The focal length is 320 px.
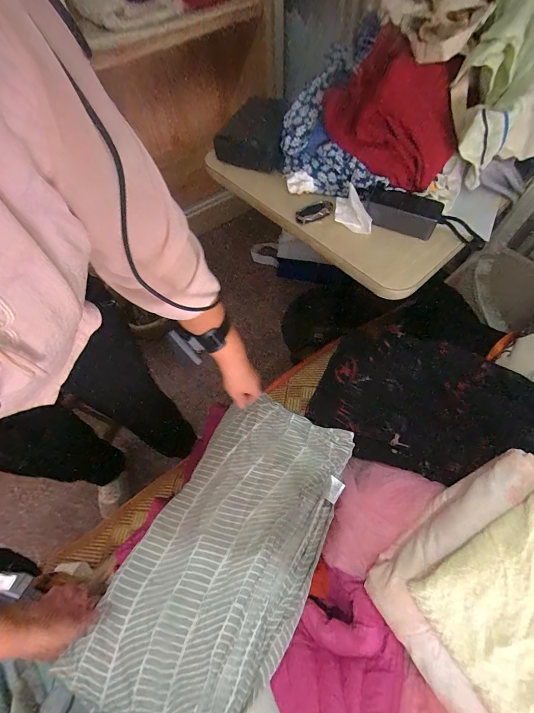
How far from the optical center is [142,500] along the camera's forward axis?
694mm

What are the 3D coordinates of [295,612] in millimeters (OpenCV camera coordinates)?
(43, 389, 480)

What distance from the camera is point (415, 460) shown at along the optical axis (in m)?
0.545

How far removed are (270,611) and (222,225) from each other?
0.814 meters

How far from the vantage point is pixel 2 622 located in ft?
1.185

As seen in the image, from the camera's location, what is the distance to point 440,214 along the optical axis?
59.3 cm

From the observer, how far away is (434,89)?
551 mm

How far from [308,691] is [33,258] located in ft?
2.019

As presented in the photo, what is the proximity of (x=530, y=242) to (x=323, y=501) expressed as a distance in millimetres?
854

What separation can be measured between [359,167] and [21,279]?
59.4cm

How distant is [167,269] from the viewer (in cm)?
36.7

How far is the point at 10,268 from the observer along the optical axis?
0.734 feet

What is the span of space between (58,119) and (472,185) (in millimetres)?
697

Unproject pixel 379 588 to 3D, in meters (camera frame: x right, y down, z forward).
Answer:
(0.159, 0.328, 0.447)

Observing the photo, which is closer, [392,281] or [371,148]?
[392,281]

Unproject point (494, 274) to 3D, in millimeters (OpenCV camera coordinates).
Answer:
(545, -196, 760)

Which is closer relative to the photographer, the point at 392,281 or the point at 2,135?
the point at 2,135

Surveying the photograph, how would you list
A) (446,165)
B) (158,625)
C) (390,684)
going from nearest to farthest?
1. (390,684)
2. (158,625)
3. (446,165)

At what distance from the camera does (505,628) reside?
0.364 metres

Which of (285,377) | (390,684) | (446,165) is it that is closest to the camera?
(390,684)

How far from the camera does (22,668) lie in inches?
18.50

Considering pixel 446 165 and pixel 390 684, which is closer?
pixel 390 684

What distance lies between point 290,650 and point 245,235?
0.817m
